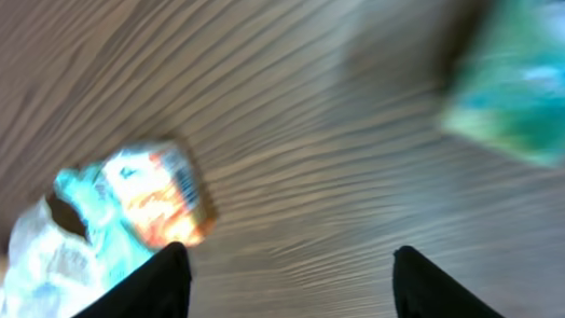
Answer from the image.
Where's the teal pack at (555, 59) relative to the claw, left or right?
right
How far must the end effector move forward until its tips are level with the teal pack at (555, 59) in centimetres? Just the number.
5.7
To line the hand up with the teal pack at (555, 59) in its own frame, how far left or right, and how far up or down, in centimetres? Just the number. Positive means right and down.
[9.4, -4.3]
